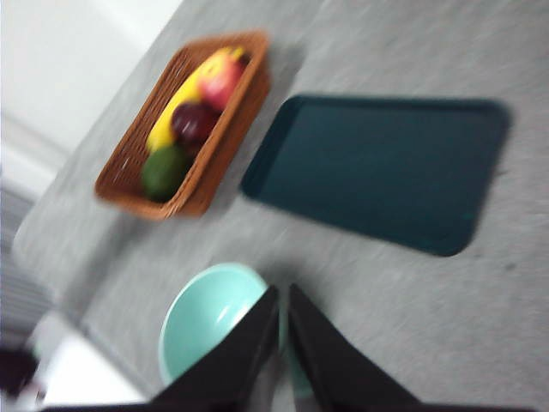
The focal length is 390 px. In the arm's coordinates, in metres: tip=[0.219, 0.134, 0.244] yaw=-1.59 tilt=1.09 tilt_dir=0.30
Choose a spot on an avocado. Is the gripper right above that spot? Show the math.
Avocado: at (166, 166)
Going straight down, the gripper lands at: (440, 403)
Offset right in the picture ≈ -0.249 m
Offset up in the picture ≈ 0.271 m
Picture right, in the arm's axes = (cos(yaw), sin(yaw)) = (cos(-1.59), sin(-1.59)) = (-0.019, -1.000)
Picture up, in the arm's axes = (-sin(yaw), cos(yaw)) = (1.000, -0.019)
Move = offset right × picture right + offset up × picture up = -0.249 × (-0.019, -1.000) + 0.271 × (1.000, -0.019) = (0.276, 0.244) m
New position = tip + move = (0.219, 0.134) + (0.276, 0.244) = (0.495, 0.378) m
Distance to move = √(0.276² + 0.244²) = 0.368 m
Lined up (within 0.02 m)? 0.368 ≥ 0.02, so no
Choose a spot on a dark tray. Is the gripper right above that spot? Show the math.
Dark tray: at (391, 169)
Going straight down, the gripper lands at: (440, 403)
Offset right in the picture ≈ 0.004 m
Offset up in the picture ≈ 0.208 m
Picture right, in the arm's axes = (cos(yaw), sin(yaw)) = (cos(-1.59), sin(-1.59)) = (-0.019, -1.000)
Picture up, in the arm's axes = (-sin(yaw), cos(yaw)) = (1.000, -0.019)
Move = offset right × picture right + offset up × picture up = 0.004 × (-0.019, -1.000) + 0.208 × (1.000, -0.019) = (0.208, -0.008) m
New position = tip + move = (0.219, 0.134) + (0.208, -0.008) = (0.427, 0.126) m
Distance to move = √(0.208² + (-0.008)²) = 0.208 m
Lined up (within 0.02 m)? 0.208 ≥ 0.02, so no
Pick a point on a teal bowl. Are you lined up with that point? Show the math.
Teal bowl: at (220, 295)
Going straight down, the gripper lands at: (440, 403)
Offset right in the picture ≈ -0.183 m
Offset up in the picture ≈ 0.106 m
Picture right, in the arm's axes = (cos(yaw), sin(yaw)) = (cos(-1.59), sin(-1.59)) = (-0.019, -1.000)
Picture up, in the arm's axes = (-sin(yaw), cos(yaw)) = (1.000, -0.019)
Move = offset right × picture right + offset up × picture up = -0.183 × (-0.019, -1.000) + 0.106 × (1.000, -0.019) = (0.109, 0.181) m
New position = tip + move = (0.219, 0.134) + (0.109, 0.181) = (0.328, 0.315) m
Distance to move = √(0.109² + 0.181²) = 0.211 m
Lined up (within 0.02 m)? 0.211 ≥ 0.02, so no
